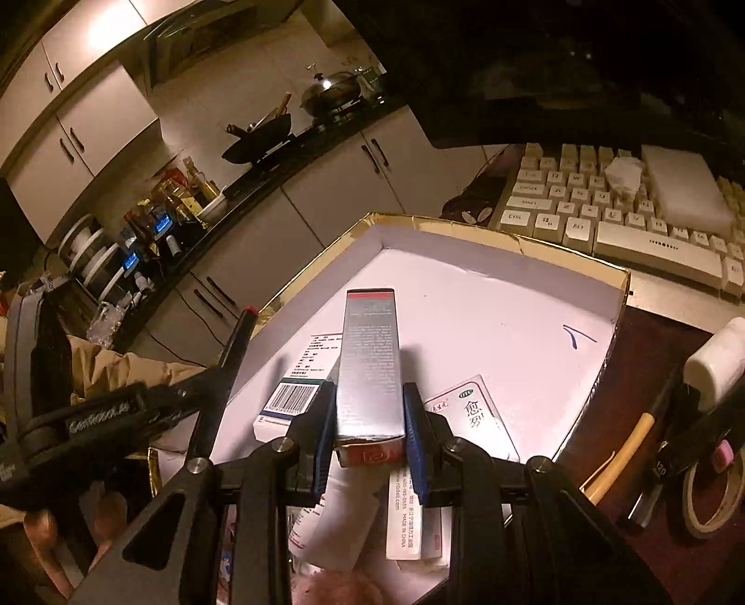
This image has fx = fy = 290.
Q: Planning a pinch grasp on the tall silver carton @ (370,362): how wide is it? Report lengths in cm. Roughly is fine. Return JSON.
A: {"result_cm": 3}
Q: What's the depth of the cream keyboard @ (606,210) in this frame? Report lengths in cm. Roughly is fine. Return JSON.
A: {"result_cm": 14}
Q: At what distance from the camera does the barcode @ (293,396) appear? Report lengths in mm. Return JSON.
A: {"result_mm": 147}
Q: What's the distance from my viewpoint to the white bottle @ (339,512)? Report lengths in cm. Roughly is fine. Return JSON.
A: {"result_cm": 10}
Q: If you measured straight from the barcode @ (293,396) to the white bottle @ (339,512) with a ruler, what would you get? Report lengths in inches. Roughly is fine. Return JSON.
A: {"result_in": 3}
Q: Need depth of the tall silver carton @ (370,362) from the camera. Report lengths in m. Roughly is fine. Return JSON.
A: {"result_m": 0.12}
